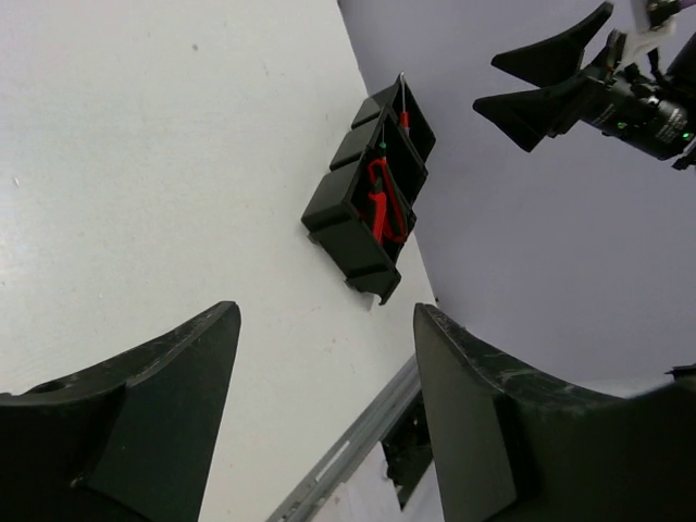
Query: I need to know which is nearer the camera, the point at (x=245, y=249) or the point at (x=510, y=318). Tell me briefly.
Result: The point at (x=245, y=249), it seems.
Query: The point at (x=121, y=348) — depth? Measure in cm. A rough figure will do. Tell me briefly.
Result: 33 centimeters.
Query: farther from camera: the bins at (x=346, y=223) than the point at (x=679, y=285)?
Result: no
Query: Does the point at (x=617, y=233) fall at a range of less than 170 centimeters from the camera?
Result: yes
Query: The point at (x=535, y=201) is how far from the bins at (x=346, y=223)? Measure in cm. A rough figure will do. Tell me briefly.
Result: It's about 42 centimeters.
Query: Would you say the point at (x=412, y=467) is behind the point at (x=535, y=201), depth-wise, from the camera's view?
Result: no
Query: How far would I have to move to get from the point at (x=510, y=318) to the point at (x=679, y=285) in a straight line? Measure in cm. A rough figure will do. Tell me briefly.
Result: It's about 27 centimeters.
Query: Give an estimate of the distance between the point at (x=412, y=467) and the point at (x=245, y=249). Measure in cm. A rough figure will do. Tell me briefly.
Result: About 42 centimeters apart.
